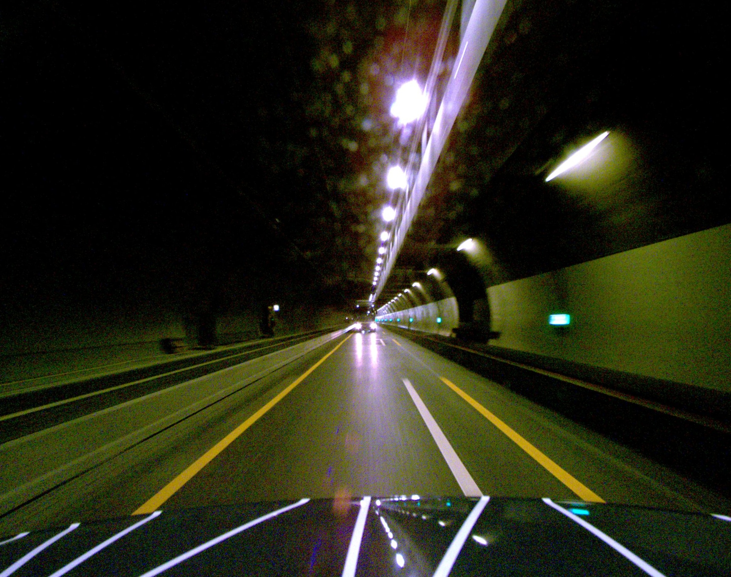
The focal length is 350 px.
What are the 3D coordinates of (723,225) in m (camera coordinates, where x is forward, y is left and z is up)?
(6.14, -6.20, 1.07)

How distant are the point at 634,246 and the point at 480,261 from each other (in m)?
9.08

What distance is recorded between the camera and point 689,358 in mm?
6847

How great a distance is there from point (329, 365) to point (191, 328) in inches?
464

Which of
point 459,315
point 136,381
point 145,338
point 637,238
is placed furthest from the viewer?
point 459,315

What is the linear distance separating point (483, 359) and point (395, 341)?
11.5 metres

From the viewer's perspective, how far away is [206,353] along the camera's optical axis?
61.1 feet

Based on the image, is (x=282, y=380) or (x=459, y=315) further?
(x=459, y=315)

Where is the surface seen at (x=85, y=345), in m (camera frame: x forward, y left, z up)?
(12.61, 10.13, -2.07)

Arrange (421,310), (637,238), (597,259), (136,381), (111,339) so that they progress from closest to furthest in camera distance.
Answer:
(637,238) → (597,259) → (136,381) → (111,339) → (421,310)

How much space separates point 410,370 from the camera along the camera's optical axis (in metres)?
10.9

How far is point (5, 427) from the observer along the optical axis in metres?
5.86

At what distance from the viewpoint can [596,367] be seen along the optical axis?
31.0 feet

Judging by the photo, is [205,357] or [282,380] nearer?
[282,380]

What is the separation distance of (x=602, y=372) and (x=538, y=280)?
4459mm

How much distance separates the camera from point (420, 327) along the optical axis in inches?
1710

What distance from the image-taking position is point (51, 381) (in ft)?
33.3

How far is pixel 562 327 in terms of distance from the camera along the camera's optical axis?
11558 mm

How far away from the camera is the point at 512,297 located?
15.6 metres

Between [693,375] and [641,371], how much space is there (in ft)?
4.24

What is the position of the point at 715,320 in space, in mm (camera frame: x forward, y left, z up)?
(6423, -6523, -596)

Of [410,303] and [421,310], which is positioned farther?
[410,303]

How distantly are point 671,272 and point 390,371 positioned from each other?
720cm
